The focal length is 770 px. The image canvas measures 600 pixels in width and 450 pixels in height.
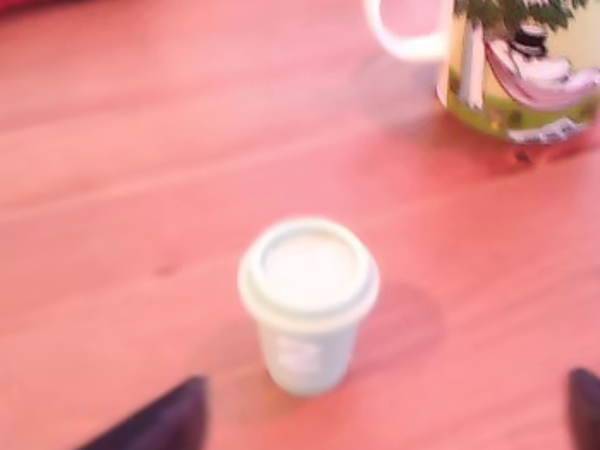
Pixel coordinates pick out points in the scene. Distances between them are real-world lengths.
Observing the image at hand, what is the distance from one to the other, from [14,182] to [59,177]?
0.015 metres

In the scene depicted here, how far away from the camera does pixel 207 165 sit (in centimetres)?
29.2

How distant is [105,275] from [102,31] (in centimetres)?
14.9

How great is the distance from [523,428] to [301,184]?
4.69 inches

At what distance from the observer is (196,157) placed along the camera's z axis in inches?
11.65

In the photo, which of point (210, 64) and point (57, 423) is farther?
point (210, 64)

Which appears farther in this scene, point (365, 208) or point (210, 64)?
point (210, 64)

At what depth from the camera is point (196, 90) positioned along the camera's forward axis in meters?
0.327

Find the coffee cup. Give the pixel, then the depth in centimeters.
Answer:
(538, 2), 26.0 centimeters

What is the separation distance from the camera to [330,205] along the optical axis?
0.911 feet

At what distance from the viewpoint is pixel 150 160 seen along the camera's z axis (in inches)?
11.57

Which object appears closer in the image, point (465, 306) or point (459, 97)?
point (465, 306)

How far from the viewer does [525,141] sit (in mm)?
304

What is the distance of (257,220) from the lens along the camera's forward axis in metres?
0.272

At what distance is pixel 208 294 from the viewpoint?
248 mm

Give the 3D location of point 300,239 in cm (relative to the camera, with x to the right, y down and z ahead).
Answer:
(0.0, 0.4, 20.7)

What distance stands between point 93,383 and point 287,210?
90mm

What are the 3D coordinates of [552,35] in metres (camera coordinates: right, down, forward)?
(0.088, -0.067, 0.267)
